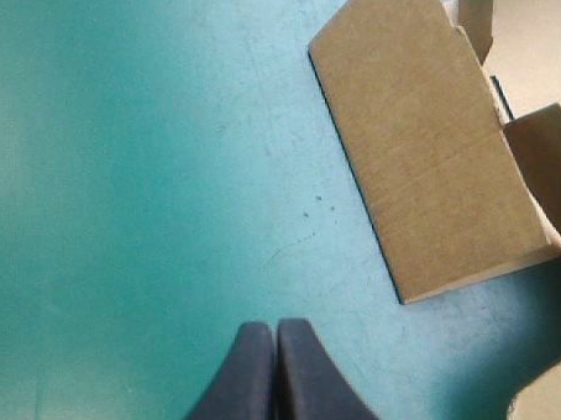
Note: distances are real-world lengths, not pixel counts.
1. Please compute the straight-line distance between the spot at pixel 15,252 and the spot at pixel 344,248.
Around 19.7 cm.
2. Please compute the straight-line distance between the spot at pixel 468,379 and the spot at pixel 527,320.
Around 4.8 cm.
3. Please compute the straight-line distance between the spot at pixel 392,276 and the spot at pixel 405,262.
Around 1.8 cm.
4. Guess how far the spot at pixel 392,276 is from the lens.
Around 36.0 cm.
